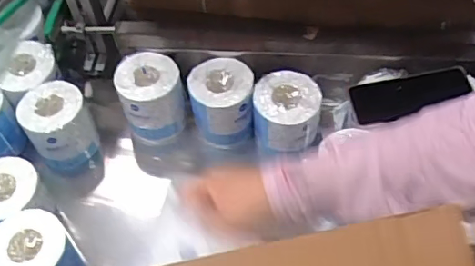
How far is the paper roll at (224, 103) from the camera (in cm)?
85.1
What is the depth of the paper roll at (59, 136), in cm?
86.1
